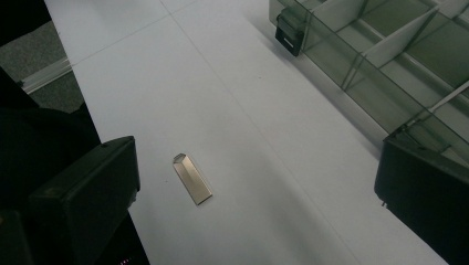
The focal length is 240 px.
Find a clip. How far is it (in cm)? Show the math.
Position in the image: (191, 179)
Endpoints: (182, 183), (199, 173)
Apparent span = sqrt((199 - 182)**2 + (183 - 173)**2) = 20 px
True span ~ 1.4 cm
Depth = focal length * true span / apparent span = 240 * 1.4 / 20 = 16.8 cm
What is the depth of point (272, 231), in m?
0.15
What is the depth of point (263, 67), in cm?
20.2
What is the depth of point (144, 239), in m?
0.16
